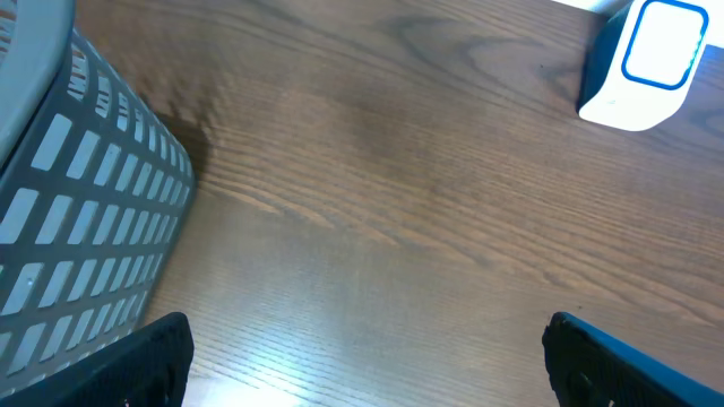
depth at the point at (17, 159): 148 millimetres.
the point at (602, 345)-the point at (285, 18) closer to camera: The point at (602, 345).
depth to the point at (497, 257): 416 millimetres.
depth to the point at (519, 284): 413 millimetres.
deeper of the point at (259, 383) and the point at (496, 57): The point at (496, 57).
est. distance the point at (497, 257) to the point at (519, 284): 39 millimetres.
